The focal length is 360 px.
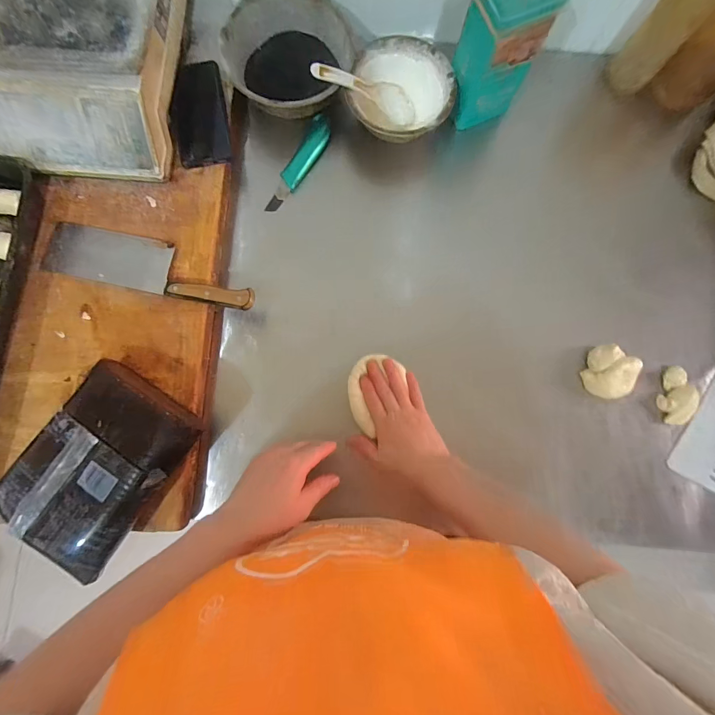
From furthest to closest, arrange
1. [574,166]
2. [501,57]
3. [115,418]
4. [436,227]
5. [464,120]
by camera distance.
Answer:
[436,227], [574,166], [464,120], [501,57], [115,418]

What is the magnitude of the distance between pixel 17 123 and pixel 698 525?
107.8cm

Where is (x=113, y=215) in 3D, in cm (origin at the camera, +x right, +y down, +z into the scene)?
(-35.2, -20.5, 51.7)

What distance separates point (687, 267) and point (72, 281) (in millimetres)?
890

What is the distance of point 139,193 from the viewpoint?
0.526m

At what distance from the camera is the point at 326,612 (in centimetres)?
20.4

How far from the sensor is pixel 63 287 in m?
0.499

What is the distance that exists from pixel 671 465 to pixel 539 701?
0.532 m

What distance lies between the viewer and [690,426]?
1.752ft

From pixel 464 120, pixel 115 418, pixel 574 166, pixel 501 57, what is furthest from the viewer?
pixel 574 166

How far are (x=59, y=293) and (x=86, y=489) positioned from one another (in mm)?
280

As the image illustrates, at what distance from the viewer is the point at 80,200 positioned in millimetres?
523

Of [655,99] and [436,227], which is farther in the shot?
[436,227]

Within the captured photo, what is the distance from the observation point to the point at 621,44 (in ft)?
1.861

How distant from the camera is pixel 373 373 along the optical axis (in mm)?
514

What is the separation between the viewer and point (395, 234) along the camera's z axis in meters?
0.840

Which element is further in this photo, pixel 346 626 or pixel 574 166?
pixel 574 166

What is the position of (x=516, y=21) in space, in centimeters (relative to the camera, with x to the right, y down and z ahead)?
(19.4, -40.9, 43.8)

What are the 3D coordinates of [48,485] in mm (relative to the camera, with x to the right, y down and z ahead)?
(-353, 147, 409)

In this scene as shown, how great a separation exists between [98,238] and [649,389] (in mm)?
843

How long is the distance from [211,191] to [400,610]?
0.554 metres

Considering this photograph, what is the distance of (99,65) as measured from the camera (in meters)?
0.425

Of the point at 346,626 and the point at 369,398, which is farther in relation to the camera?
the point at 369,398
